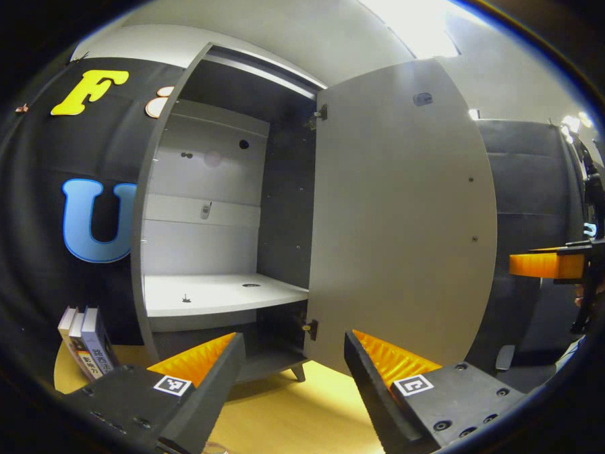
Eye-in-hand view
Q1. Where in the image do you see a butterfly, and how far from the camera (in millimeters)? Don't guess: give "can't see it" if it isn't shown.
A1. can't see it

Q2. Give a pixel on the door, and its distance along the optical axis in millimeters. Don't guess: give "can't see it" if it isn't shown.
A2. (403,216), 331 mm

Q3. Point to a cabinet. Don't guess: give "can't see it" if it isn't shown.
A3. (150,210)

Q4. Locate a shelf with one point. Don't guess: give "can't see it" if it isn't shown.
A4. (214,294)

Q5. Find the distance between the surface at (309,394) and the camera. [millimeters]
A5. The surface at (309,394) sits about 417 mm away.

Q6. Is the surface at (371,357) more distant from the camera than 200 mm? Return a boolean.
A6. false

